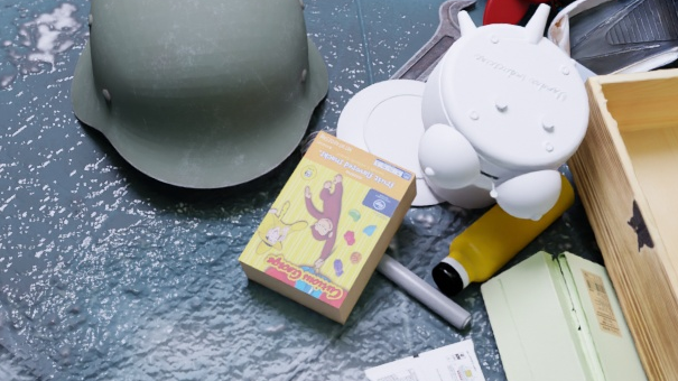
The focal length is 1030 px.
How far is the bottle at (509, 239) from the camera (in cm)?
86.2
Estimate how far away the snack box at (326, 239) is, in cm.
82.4
